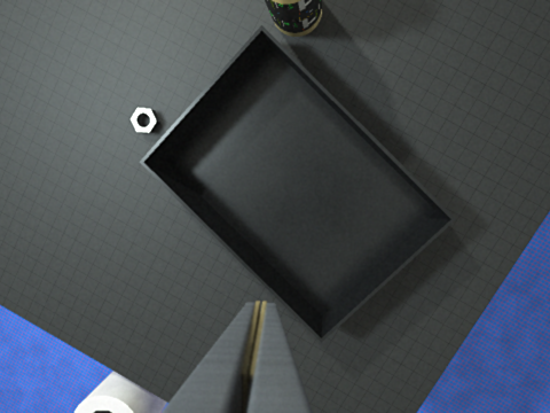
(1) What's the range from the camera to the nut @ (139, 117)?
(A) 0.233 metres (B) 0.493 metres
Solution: B
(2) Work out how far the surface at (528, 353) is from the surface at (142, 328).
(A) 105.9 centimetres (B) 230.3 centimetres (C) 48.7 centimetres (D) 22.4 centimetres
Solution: A
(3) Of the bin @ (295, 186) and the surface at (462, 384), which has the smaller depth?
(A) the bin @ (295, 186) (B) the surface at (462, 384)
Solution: A
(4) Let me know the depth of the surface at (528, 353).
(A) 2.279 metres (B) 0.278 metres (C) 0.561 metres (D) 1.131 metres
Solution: D
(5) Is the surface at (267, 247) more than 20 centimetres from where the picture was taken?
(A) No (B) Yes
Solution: B
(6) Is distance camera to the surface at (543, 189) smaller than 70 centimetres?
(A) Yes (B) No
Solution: A
